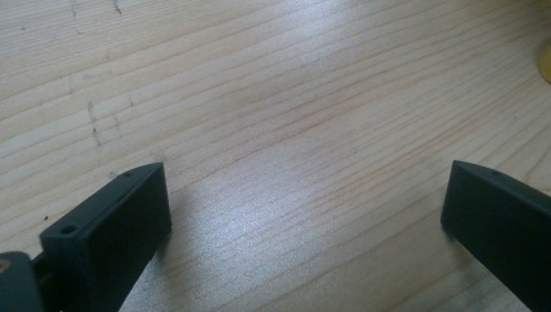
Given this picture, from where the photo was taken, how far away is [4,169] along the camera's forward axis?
0.11 meters

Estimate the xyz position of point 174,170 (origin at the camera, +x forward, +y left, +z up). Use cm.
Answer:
(10.7, 3.8, -0.6)

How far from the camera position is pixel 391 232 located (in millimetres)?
98

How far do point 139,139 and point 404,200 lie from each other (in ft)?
0.34

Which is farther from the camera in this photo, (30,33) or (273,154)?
(30,33)

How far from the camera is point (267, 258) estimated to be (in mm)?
94

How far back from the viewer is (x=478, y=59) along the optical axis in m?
0.13

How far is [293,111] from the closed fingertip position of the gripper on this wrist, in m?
0.03

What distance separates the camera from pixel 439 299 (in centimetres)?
8.9

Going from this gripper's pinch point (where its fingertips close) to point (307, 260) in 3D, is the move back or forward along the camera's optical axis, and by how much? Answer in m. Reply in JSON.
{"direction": "back", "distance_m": 0.020}

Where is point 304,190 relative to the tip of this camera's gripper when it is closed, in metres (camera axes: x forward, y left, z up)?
(-0.010, -0.001, -0.005)

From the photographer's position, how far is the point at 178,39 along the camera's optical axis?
0.14 meters

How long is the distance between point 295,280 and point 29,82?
0.14m

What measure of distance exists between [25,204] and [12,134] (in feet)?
0.11

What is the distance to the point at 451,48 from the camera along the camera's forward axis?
13.5cm

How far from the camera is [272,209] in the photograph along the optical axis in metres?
0.10

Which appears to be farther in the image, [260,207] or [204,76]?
[204,76]

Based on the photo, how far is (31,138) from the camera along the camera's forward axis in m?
0.11

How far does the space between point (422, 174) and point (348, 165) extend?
0.03 metres

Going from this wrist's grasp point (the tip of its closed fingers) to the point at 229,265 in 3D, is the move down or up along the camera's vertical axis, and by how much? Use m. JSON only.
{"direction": "down", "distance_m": 0.029}

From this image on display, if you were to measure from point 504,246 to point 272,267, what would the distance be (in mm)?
63

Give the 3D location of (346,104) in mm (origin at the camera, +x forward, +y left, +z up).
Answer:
(120, -30, 22)

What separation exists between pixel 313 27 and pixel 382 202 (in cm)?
9.1

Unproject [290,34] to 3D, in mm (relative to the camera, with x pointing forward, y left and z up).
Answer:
(138, -7, 60)

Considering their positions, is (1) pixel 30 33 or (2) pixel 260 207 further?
(1) pixel 30 33
